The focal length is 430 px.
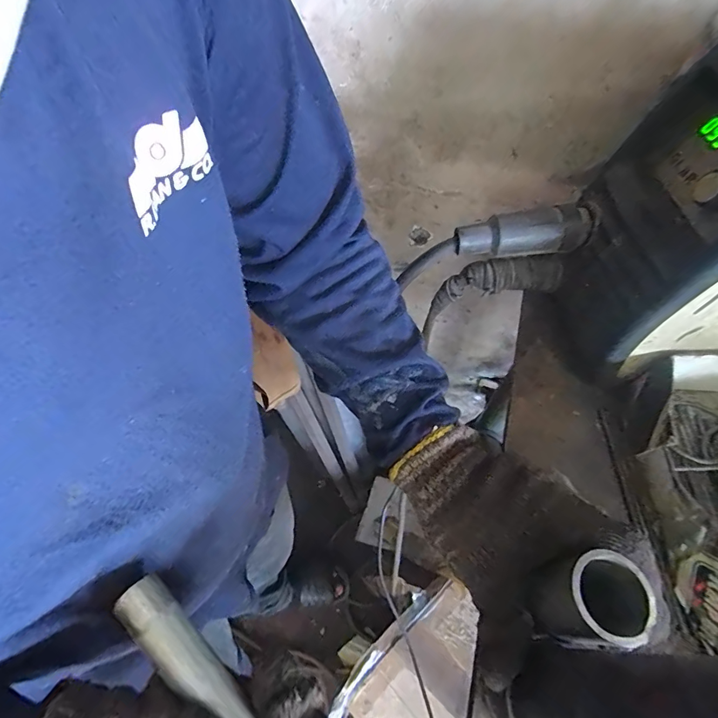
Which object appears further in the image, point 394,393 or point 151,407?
point 394,393

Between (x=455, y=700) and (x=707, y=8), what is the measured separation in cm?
95.0

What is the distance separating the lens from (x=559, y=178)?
516mm

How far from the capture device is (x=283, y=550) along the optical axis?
699 mm

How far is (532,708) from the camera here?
0.222m

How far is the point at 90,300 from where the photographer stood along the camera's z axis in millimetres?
172

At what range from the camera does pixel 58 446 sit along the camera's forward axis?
0.632 ft

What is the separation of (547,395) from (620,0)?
0.358 meters

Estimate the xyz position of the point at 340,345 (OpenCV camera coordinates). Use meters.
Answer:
(-0.013, -0.009, 0.302)

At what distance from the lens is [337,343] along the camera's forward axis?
0.303 metres

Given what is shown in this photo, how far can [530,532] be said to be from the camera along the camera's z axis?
0.243 m

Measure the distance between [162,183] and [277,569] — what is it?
684mm

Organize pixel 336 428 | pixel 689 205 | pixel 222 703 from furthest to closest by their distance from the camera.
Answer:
pixel 336 428
pixel 689 205
pixel 222 703

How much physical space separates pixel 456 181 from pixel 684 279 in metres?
0.360

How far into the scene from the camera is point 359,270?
303mm

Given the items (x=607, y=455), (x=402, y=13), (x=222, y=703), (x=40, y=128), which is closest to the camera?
(x=40, y=128)

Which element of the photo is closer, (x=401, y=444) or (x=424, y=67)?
(x=401, y=444)

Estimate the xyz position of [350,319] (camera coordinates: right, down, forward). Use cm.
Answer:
(-0.6, -2.8, 30.2)

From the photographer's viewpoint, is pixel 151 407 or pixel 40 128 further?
pixel 151 407

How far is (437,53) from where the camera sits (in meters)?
0.458

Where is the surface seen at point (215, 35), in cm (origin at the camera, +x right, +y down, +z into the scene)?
(-6.0, -13.5, 17.9)

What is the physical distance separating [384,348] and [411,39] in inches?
14.40

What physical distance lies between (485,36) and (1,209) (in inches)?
18.45
